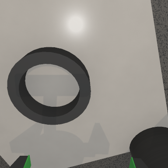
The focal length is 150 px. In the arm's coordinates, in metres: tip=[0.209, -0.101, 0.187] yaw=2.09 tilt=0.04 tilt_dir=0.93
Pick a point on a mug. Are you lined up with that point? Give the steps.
Mug: at (161, 149)
Spot straight below the gripper: (81, 95)
Error right in the image ≈ 0.114 m
Error up in the image ≈ -0.075 m
Image right, in the arm's axes = (cos(yaw), sin(yaw)) = (cos(2.09), sin(2.09)) = (-0.496, 0.868)
Image up, in the arm's axes = (-sin(yaw), cos(yaw)) = (-0.868, -0.496)
Move = error right × image right + error up × image up = 0.114 × (-0.496, 0.868) + (-0.075) × (-0.868, -0.496) = (0.009, 0.136) m
New position = tip + move = (0.209, -0.101) + (0.009, 0.136) = (0.218, 0.035) m
Distance to move = √(0.009² + 0.136²) = 0.136 m
Lined up (within 0.02 m)? 0.136 ≥ 0.02, so no
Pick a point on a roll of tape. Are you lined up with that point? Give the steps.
Roll of tape: at (40, 109)
Spot straight below the gripper: (81, 95)
Error right in the image ≈ -0.057 m
Error up in the image ≈ -0.031 m
Image right, in the arm's axes = (cos(yaw), sin(yaw)) = (cos(2.09), sin(2.09)) = (-0.496, 0.868)
Image up, in the arm's axes = (-sin(yaw), cos(yaw)) = (-0.868, -0.496)
Move = error right × image right + error up × image up = -0.057 × (-0.496, 0.868) + (-0.031) × (-0.868, -0.496) = (0.055, -0.034) m
New position = tip + move = (0.209, -0.101) + (0.055, -0.034) = (0.264, -0.135) m
Distance to move = √(0.055² + (-0.034)²) = 0.065 m
Lined up (within 0.02 m)? 0.065 ≥ 0.02, so no
